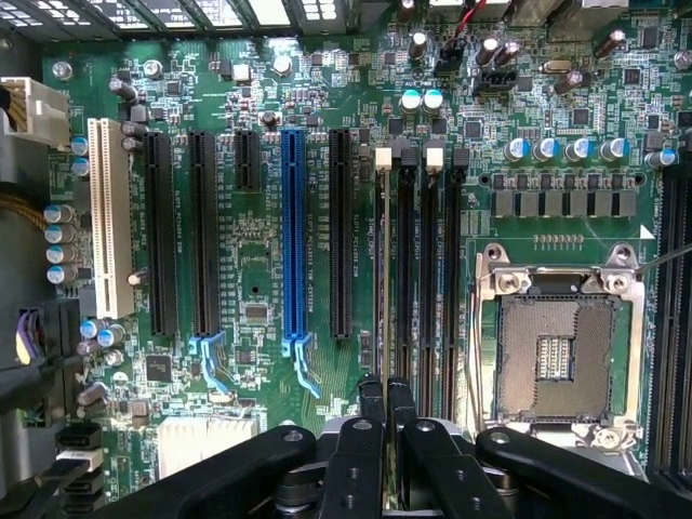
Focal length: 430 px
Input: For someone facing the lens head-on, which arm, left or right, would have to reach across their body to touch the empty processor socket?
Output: right
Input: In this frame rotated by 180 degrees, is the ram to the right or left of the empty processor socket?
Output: right
